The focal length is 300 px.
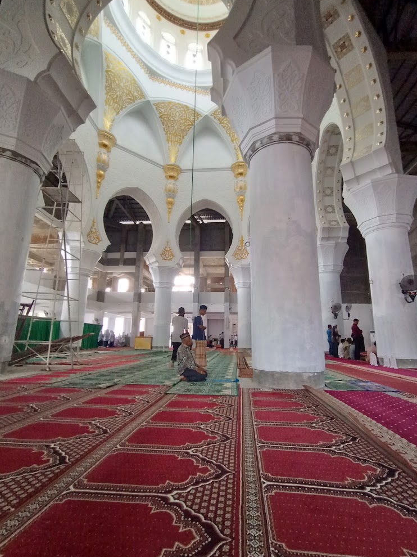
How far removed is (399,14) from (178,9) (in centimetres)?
759

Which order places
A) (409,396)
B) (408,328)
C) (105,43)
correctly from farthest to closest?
(105,43)
(408,328)
(409,396)

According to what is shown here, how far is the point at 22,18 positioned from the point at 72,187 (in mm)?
5220

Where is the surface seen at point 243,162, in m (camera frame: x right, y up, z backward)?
(1.30, 4.29, -11.11)

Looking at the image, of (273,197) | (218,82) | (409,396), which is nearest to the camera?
(409,396)

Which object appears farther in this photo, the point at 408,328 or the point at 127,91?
the point at 127,91

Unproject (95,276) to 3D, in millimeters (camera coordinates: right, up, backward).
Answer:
(-7097, 125, -18868)

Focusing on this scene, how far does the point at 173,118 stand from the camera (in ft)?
36.4

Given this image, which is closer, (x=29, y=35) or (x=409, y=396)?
(x=409, y=396)

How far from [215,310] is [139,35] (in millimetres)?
13269

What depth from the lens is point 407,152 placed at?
963 centimetres

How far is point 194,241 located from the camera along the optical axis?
18.6 m

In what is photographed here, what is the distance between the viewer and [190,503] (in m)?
0.94

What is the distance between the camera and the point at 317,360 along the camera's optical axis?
10.1 feet

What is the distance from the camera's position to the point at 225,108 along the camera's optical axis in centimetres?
410

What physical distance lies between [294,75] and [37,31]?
332 cm

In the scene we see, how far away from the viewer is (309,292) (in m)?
3.15

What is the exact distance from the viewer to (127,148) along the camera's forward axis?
1038 cm

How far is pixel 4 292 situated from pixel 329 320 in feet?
25.6

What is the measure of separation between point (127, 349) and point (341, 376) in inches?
408

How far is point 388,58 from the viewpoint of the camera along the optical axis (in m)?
6.27

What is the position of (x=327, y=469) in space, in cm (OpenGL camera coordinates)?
(48, -76, -120)

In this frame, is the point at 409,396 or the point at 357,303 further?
the point at 357,303
